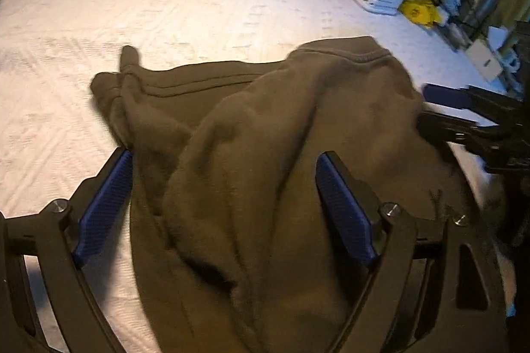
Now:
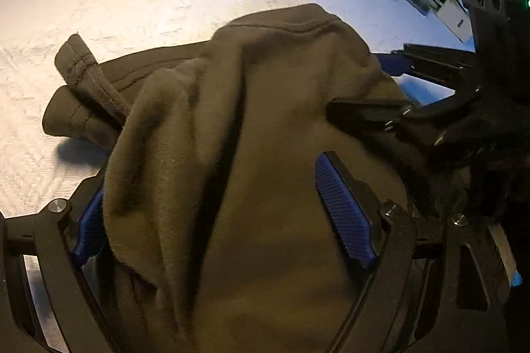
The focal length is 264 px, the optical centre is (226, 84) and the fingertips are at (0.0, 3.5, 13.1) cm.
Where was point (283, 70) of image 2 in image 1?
[345, 96]
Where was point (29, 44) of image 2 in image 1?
[100, 38]
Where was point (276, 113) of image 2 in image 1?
[338, 134]
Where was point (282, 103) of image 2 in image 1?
[343, 126]
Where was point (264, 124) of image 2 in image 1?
[327, 142]
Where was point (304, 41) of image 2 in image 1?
[363, 71]
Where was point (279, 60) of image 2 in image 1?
[342, 86]
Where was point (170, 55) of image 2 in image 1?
[247, 70]
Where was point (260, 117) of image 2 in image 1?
[324, 136]
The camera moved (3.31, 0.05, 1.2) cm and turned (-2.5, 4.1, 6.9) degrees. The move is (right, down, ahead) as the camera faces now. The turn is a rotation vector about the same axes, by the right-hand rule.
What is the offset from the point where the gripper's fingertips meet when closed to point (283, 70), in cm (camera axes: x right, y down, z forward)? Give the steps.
Match in image 1: (345, 96)
Lens distortion: too large to triangulate
Estimated depth ~ 14.9 cm
Right of the camera = (x - centre x) * depth / focal length = (283 - 226) * 14.9 / 264 = 3.2 cm
Down from the camera = (y - centre y) * depth / focal length = (70 - 84) * 14.9 / 264 = -0.8 cm
Offset = (right, down, depth) - fingertips = (3.2, -0.8, 14.9) - (0.0, 3.5, 13.1) = (3.2, -4.3, 1.8) cm
Is that point where the fingertips would close? no
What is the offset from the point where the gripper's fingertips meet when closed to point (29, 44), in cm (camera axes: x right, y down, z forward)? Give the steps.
Match in image 1: (100, 38)
Lens distortion: too large to triangulate
Estimated depth ~ 13.9 cm
Right of the camera ~ -13.2 cm
Down from the camera ~ -2.7 cm
Offset = (right, down, depth) - fingertips = (-13.2, -2.7, 13.9) - (0.0, 3.5, 13.1) = (-13.2, -6.2, 0.8) cm
Is that point where the fingertips would close? no
